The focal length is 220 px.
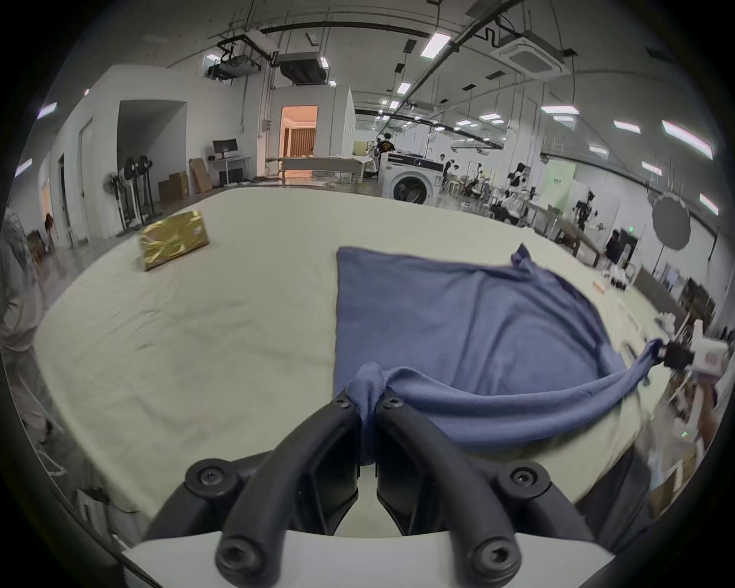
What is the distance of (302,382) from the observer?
197mm

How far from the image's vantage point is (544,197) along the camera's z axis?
3.959 m

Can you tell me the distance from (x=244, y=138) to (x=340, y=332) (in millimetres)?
6982

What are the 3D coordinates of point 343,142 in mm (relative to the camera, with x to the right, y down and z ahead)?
(-757, -4685, 5614)

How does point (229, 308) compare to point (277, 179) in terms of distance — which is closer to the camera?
point (229, 308)

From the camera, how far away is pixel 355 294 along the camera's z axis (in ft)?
1.053

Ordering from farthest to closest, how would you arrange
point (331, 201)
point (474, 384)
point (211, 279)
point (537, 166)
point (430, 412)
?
point (537, 166) > point (331, 201) > point (211, 279) > point (474, 384) > point (430, 412)

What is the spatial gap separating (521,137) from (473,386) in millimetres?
8064

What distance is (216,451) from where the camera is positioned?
120mm

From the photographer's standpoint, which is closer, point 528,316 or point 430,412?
point 430,412

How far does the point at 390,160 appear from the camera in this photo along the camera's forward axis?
1.801m

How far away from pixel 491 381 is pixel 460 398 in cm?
11.5

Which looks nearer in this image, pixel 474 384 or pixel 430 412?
pixel 430 412

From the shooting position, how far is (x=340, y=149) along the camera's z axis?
18.356 feet

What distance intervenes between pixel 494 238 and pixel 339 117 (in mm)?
6712

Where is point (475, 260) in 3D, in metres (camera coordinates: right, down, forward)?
(0.279, -0.089, 0.515)

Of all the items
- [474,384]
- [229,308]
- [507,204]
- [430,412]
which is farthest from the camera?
[507,204]

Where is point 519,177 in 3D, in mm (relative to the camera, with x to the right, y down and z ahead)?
(3401, -2645, 3639)

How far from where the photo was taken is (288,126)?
527.5cm

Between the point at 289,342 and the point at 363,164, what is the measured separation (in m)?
1.934

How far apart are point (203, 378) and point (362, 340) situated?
0.187 metres

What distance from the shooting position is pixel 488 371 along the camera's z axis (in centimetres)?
23.5

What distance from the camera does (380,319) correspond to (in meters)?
0.288
